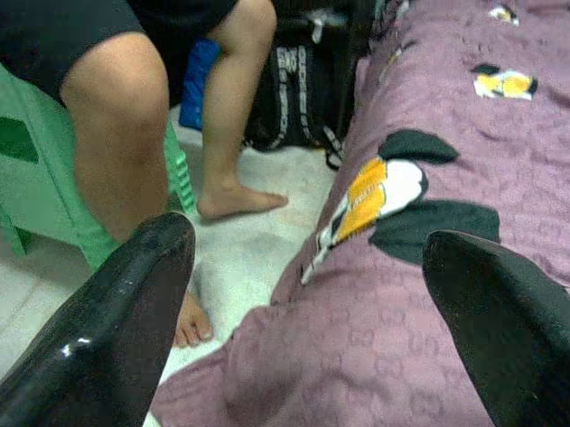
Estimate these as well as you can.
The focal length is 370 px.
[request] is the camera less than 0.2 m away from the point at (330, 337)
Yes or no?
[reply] no
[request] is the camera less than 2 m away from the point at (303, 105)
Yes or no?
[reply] yes
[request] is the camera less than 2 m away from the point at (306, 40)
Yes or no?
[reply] yes
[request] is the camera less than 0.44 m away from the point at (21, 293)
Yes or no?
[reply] no
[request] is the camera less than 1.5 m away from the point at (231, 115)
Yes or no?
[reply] yes
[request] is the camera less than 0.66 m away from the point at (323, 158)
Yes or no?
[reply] no
